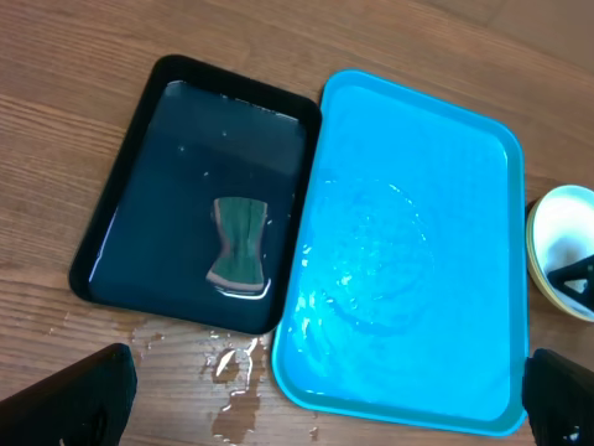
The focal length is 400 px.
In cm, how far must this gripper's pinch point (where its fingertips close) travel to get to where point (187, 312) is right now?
32.2

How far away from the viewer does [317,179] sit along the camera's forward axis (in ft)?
1.55

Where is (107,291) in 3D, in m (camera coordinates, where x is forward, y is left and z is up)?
(0.382, 0.173, -0.063)

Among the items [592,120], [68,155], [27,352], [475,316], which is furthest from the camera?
[592,120]

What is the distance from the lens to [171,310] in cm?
39.0

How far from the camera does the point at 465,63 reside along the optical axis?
59.9cm

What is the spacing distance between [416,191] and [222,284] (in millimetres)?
267

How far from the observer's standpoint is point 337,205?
1.538 ft

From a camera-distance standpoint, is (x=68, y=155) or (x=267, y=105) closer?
(x=68, y=155)

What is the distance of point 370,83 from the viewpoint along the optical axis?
528 millimetres

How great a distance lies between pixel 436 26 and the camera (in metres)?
0.61

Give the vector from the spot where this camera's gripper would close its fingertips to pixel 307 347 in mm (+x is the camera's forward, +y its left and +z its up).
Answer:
(314, -4, -93)

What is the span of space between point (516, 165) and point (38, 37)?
0.60m

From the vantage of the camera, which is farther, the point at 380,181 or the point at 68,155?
the point at 380,181

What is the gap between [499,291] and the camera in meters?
0.48

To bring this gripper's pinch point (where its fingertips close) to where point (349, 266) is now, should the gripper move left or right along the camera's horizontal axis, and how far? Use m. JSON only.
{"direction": "right", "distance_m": 0.052}

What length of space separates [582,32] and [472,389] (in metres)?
0.60

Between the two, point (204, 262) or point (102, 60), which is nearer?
point (204, 262)

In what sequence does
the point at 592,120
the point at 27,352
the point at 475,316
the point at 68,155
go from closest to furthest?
1. the point at 27,352
2. the point at 68,155
3. the point at 475,316
4. the point at 592,120

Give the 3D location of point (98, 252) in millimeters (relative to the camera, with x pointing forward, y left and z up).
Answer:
(389, 184, -27)

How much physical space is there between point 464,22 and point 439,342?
508mm

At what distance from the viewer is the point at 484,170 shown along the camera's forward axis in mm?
539

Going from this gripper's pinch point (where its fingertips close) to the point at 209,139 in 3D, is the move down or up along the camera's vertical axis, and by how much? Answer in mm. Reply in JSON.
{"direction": "up", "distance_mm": 126}

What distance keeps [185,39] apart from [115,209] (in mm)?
228

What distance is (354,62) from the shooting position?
21.46 inches

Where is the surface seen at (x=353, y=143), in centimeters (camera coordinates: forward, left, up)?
(50.1, -7.1, 10.0)

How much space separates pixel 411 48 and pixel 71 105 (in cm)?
44.9
